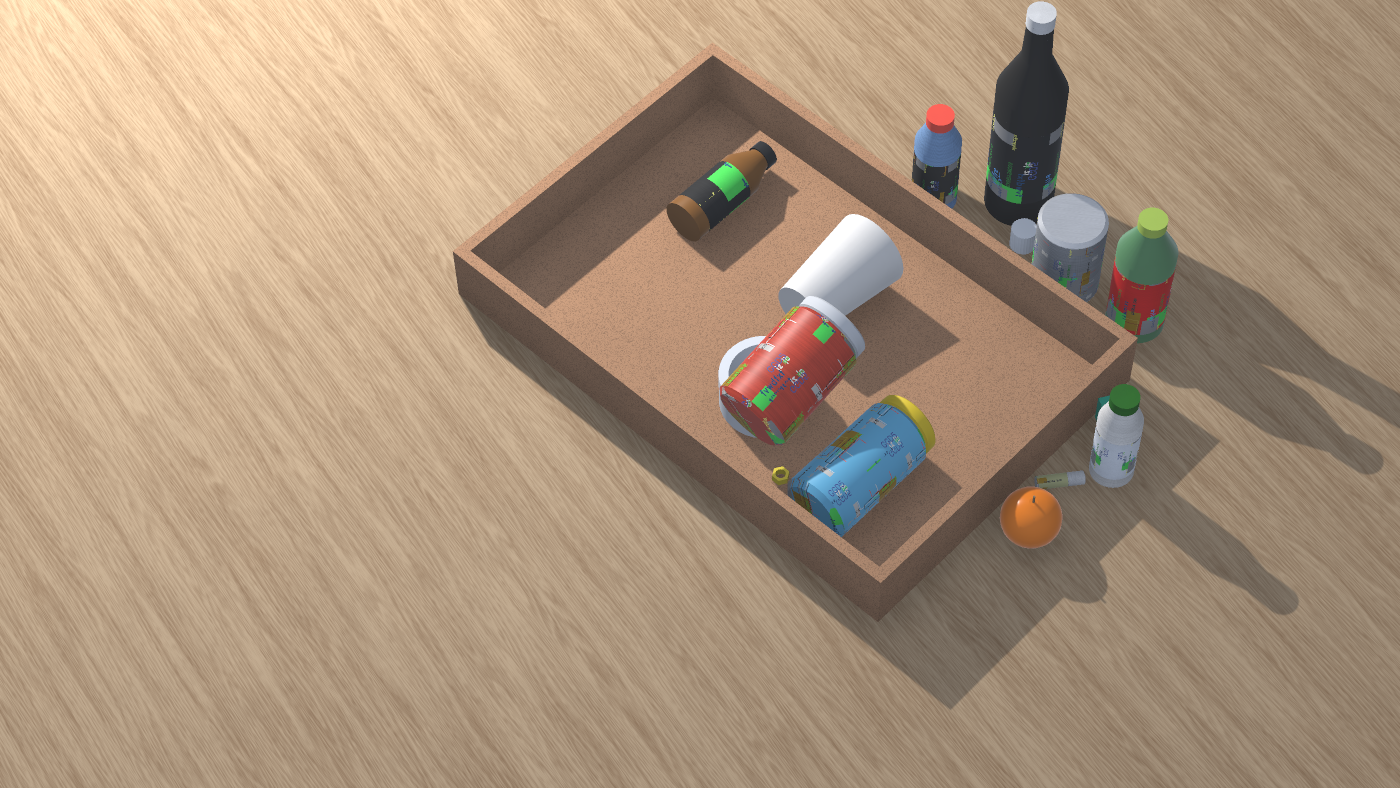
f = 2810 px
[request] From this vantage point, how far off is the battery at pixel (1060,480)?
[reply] approx. 2.86 metres
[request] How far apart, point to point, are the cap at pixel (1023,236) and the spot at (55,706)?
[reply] approx. 1.12 metres
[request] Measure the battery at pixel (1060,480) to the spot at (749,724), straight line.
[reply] approx. 0.42 metres
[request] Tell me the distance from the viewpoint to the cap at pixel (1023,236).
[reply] approx. 3.03 metres
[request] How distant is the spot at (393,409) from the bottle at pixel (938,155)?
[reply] approx. 0.64 metres
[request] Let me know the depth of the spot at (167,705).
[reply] approx. 2.74 metres
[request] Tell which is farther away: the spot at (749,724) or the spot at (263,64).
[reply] the spot at (263,64)
